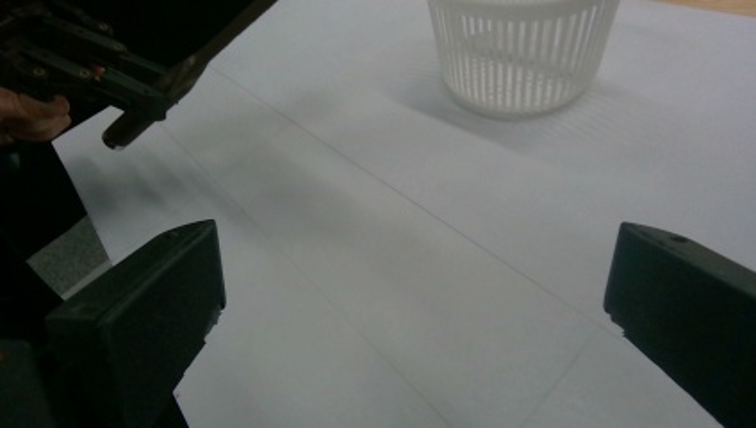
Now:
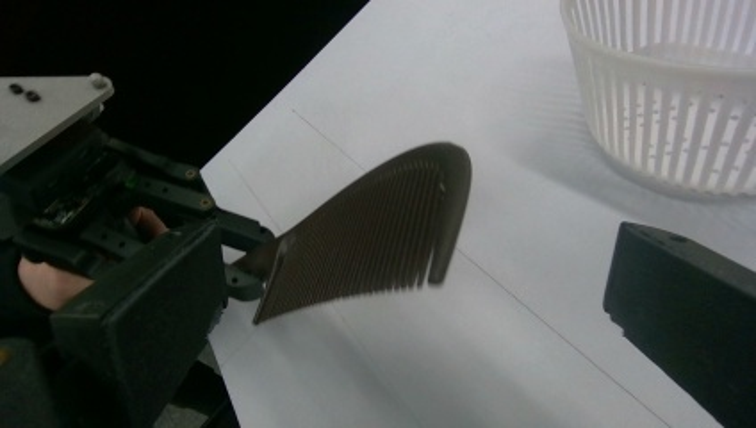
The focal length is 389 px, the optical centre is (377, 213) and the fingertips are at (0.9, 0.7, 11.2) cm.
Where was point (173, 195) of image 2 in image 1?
[89, 36]
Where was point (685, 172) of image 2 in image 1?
[509, 102]
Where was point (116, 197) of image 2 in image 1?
[36, 28]
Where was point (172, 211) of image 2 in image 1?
[89, 53]
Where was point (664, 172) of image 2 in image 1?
[493, 102]
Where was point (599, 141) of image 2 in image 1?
[450, 85]
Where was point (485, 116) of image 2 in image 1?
[373, 73]
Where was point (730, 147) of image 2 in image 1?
[543, 81]
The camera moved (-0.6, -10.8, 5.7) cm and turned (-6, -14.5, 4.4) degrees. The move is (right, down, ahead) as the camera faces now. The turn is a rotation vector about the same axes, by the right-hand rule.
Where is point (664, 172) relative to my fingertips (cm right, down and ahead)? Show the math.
Same point in image 1: (493, 102)
Lens distortion: small
Without the rotation = (493, 102) rotated by (6, 14.5, -4.4) degrees = (607, 26)
Parallax in y = 26 - 172 = -146 px
Pixels from centre = 26 - 213 = -187 px
Depth = (focal length · move down - pixels from centre · move ahead) / parallax = (389 · (-10.8) - (-187) · 5.7) / (-146) = (-4201.2 - (-1065.9)) / (-146) = -3135.3 / (-146) = 21.5 cm
Right of the camera ≈ 16.1 cm
Down from the camera ≈ -2.3 cm
Offset = (right, down, depth) - fingertips = (16.1, -2.3, 21.5) - (0.9, 0.7, 11.2) = (15.2, -3.0, 10.3) cm
Between the fingers? no
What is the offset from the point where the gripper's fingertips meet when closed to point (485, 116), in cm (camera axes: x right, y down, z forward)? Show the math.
Same point in image 1: (373, 73)
Lens distortion: small
Without the rotation = (373, 73) rotated by (6, 14.5, -4.4) degrees = (462, 17)
Parallax in y = 17 - 116 = -99 px
Pixels from centre = 17 - 213 = -196 px
Depth = (focal length · move down - pixels from centre · move ahead) / parallax = (389 · (-10.8) - (-196) · 5.7) / (-99) = (-4201.2 - (-1117.2)) / (-99) = -3084 / (-99) = 31.2 cm
Right of the camera = (x - centre x) · depth / focal length = (485 - 377) · 31.2 / 389 = 8.7 cm
Down from the camera = (y - centre y) · depth / focal length = (116 - 213) · 31.2 / 389 = -7.8 cm
Offset = (right, down, depth) - fingertips = (8.7, -7.8, 31.2) - (0.9, 0.7, 11.2) = (7.8, -8.5, 20.0) cm
Between the fingers? no
